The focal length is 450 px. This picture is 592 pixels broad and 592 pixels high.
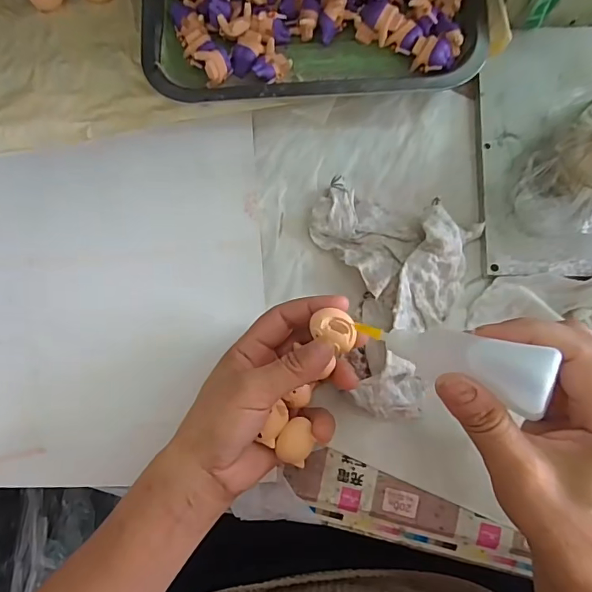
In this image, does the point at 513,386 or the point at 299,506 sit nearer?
the point at 513,386

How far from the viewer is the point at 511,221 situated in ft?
1.18

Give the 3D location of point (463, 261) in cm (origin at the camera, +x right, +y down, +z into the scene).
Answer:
(12.1, -2.4, 35.0)

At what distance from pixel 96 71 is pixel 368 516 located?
413mm

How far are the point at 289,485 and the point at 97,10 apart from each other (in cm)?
41.7

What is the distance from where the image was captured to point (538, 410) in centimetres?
21.2

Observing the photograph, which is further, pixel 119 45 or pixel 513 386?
pixel 119 45

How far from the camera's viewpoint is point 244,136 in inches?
14.78

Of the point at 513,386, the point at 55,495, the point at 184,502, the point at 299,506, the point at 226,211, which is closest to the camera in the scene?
the point at 513,386

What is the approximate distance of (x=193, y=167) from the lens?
37.0 cm

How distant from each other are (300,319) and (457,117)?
0.22 meters

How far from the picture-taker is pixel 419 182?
37.4 cm

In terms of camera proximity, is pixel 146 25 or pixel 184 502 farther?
pixel 146 25

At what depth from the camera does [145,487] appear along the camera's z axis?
0.26m

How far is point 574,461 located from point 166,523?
0.725ft

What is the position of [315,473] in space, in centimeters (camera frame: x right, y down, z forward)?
(1.3, 12.9, 31.7)

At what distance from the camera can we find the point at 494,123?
0.38m

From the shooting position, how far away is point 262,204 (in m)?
0.36

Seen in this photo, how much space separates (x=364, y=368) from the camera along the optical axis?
0.33m

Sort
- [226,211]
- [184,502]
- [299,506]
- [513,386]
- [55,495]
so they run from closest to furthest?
[513,386]
[184,502]
[299,506]
[226,211]
[55,495]

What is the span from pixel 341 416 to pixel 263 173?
200 millimetres

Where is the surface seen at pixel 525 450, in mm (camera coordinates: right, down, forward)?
(105, 73, 216)

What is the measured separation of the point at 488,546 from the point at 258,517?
0.16m
